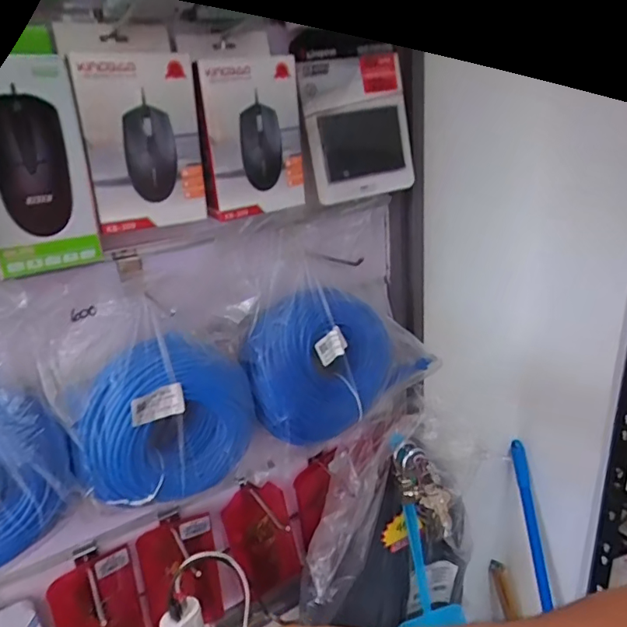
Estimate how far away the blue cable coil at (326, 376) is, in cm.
58.2
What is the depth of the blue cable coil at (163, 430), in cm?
48.9
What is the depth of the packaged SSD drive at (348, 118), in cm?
54.5
